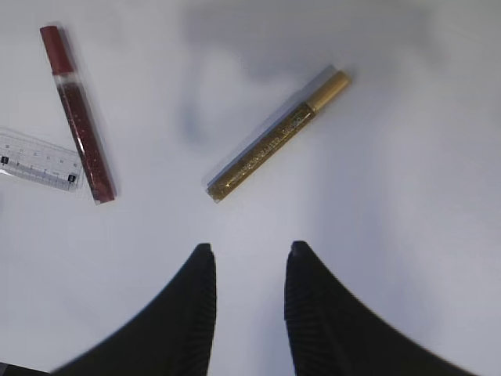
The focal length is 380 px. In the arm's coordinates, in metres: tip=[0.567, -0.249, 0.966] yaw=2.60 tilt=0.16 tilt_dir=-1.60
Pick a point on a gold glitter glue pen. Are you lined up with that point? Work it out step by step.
Gold glitter glue pen: pixel (278, 135)
Spot straight below the gripper: (262, 145)
Error right in the image ≈ 0.011 m
Error up in the image ≈ 0.008 m
Image right, in the arm's axes = (cos(yaw), sin(yaw)) = (cos(2.60), sin(2.60)) = (-0.857, 0.516)
Image up, in the arm's axes = (-sin(yaw), cos(yaw)) = (-0.516, -0.857)
Move = error right × image right + error up × image up = 0.011 × (-0.857, 0.516) + 0.008 × (-0.516, -0.857) = (-0.014, -0.001) m
Goal = tip + move = (0.567, -0.249) + (-0.014, -0.001) = (0.553, -0.250) m
Length of the move = √((-0.014)² + (-0.001)²) = 0.014 m
Lined up (within 0.02 m)? 0.014 < 0.02, so yes
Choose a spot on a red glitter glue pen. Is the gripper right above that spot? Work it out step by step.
Red glitter glue pen: pixel (77, 112)
Spot straight below the gripper: (262, 145)
Error right in the image ≈ -0.135 m
Error up in the image ≈ 0.023 m
Image right, in the arm's axes = (cos(yaw), sin(yaw)) = (cos(2.60), sin(2.60)) = (-0.857, 0.516)
Image up, in the arm's axes = (-sin(yaw), cos(yaw)) = (-0.516, -0.857)
Move = error right × image right + error up × image up = -0.135 × (-0.857, 0.516) + 0.023 × (-0.516, -0.857) = (0.104, -0.089) m
Goal = tip + move = (0.567, -0.249) + (0.104, -0.089) = (0.671, -0.338) m
Length of the move = √(0.104² + (-0.089)²) = 0.137 m
Lined up (within 0.02 m)? 0.137 ≥ 0.02, so no
